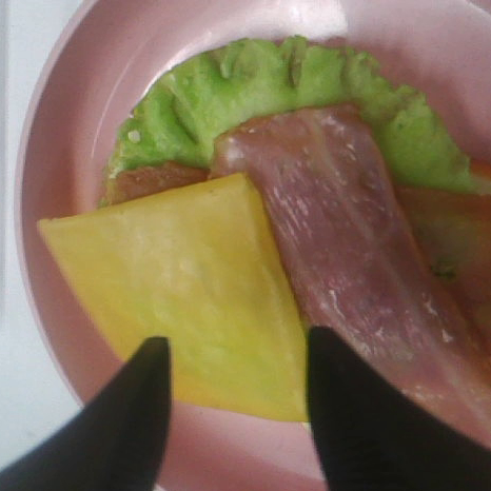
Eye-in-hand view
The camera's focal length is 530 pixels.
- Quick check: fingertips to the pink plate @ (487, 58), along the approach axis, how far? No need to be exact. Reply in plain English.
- Depth-wise, along the approach, the pink plate @ (487, 58) lies in front of the fingers by 5 cm.
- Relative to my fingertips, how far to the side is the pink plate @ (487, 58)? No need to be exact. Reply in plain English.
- The off-center distance of the pink plate @ (487, 58) from the gripper centerline is 7 cm right.
